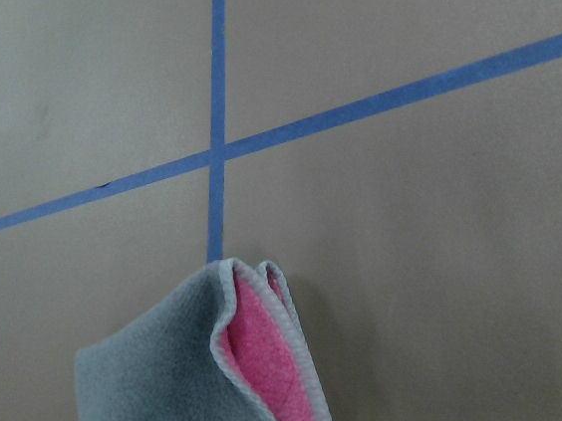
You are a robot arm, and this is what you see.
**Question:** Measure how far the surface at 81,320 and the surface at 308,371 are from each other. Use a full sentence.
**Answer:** The surface at 308,371 lies at a distance from the surface at 81,320 of about 17.0 centimeters.

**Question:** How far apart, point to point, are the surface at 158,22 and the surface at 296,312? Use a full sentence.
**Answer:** The segment joining the surface at 158,22 and the surface at 296,312 has a length of 23.4 centimeters.

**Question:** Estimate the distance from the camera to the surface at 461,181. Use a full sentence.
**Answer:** The distance between the camera and the surface at 461,181 comes out to 18.7 centimeters.

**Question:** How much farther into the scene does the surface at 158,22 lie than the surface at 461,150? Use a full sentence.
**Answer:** The surface at 158,22 sits deeper in the scene than the surface at 461,150, by 13.8 centimeters.

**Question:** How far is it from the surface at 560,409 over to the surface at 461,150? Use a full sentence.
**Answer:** The distance of the surface at 560,409 from the surface at 461,150 is about 10.1 centimeters.

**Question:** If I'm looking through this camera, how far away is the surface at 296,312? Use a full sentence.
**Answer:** The camera depth at the surface at 296,312 is 20.8 centimeters.

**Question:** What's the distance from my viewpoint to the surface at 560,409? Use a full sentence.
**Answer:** From the viewpoint of this photo, the surface at 560,409 is 14.9 centimeters away.

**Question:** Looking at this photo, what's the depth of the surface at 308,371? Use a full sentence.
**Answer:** The camera is separated from the surface at 308,371 by 18.1 centimeters.

